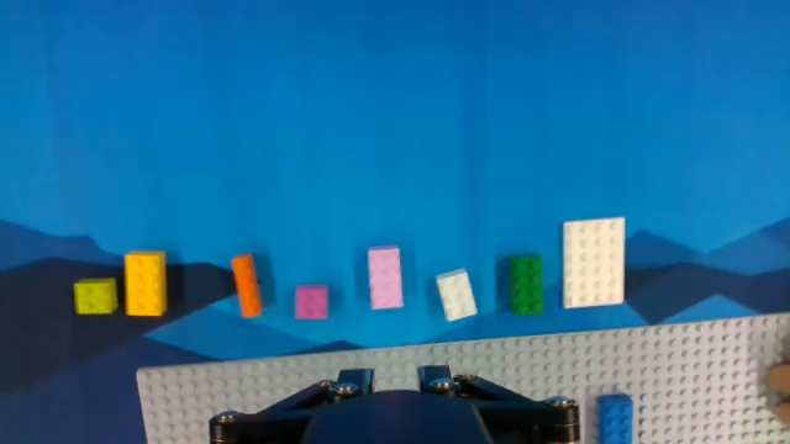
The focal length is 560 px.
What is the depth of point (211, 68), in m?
0.270
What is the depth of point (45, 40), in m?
0.261
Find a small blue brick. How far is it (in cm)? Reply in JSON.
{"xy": [615, 405], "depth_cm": 31.0}
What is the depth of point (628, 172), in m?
0.298
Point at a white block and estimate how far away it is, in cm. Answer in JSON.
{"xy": [594, 238], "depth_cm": 30.1}
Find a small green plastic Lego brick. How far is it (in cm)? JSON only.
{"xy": [525, 264], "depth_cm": 29.4}
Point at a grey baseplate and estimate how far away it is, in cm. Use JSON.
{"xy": [689, 368], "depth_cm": 31.7}
